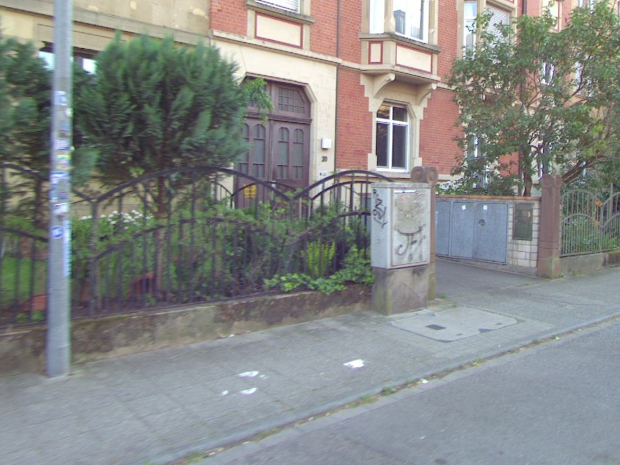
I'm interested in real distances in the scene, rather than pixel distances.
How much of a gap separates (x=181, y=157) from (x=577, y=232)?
9271 mm

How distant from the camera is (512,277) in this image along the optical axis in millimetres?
9213

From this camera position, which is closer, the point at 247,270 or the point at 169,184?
the point at 169,184

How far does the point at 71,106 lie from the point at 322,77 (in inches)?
381

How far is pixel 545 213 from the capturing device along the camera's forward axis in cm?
958

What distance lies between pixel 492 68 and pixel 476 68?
83cm

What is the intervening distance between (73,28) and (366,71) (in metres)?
11.3

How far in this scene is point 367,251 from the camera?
7232mm

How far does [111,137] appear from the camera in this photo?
518cm

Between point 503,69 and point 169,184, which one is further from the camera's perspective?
point 503,69

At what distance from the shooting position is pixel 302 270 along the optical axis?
21.0ft

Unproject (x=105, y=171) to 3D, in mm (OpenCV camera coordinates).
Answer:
(-1782, -516, 4900)

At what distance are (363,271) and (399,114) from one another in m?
11.0

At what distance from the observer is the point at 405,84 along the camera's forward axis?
51.5 ft

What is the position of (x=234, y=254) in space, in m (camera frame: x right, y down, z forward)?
(-0.79, 0.22, 5.92)

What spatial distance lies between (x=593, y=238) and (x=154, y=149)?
936 cm

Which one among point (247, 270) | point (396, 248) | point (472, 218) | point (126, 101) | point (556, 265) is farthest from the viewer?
point (472, 218)

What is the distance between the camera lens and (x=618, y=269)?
10709mm

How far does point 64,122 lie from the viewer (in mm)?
4298

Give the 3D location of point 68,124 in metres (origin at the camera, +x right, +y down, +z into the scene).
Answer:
(-1.86, -0.80, 4.32)

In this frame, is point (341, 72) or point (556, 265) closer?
point (556, 265)

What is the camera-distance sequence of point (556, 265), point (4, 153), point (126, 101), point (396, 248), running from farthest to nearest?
point (556, 265)
point (396, 248)
point (126, 101)
point (4, 153)

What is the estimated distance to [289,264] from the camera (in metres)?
7.54
